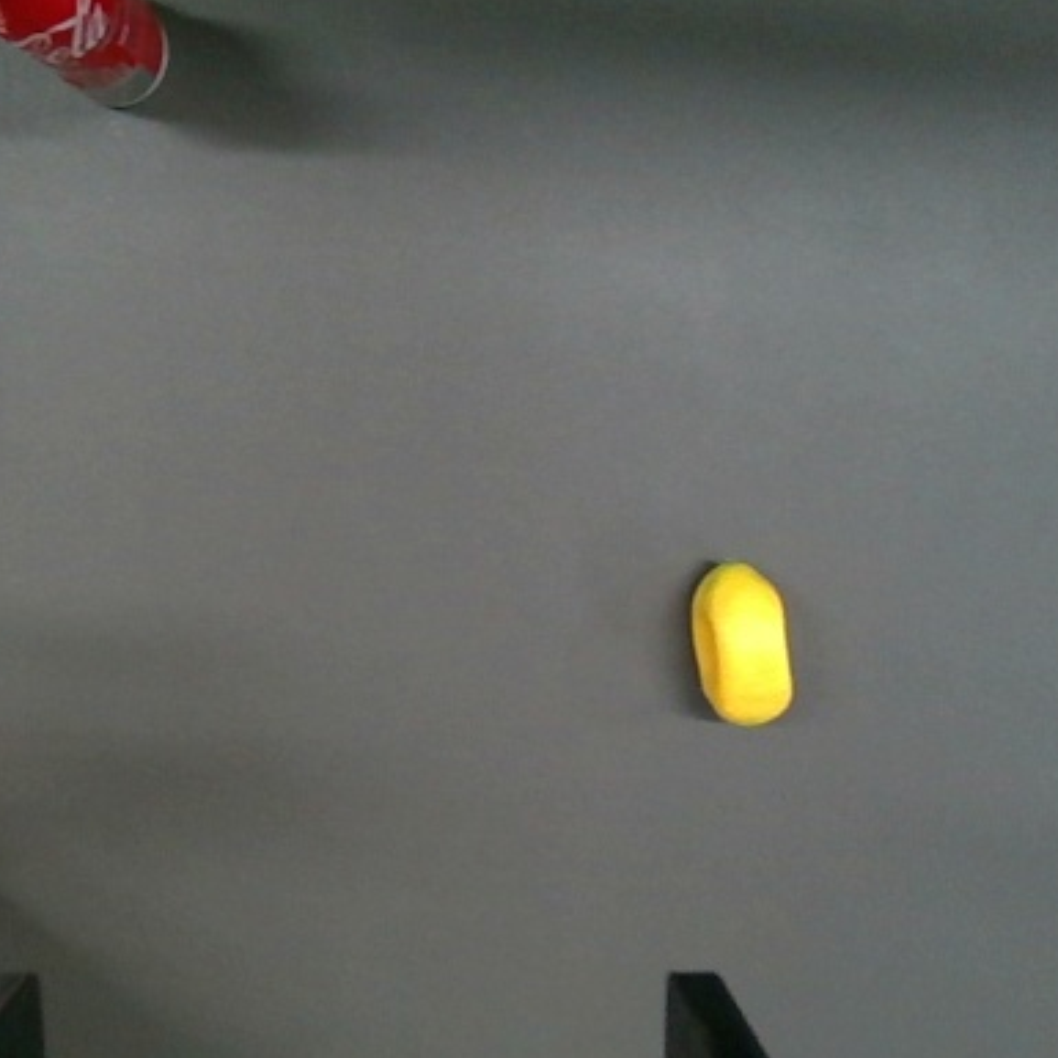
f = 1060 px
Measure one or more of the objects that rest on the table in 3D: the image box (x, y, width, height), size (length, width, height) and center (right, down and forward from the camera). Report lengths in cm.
yellow object: [690, 563, 104, 162]; [8.0, 4.4, 5.1]; [10.6, 5.8, 55.7] cm

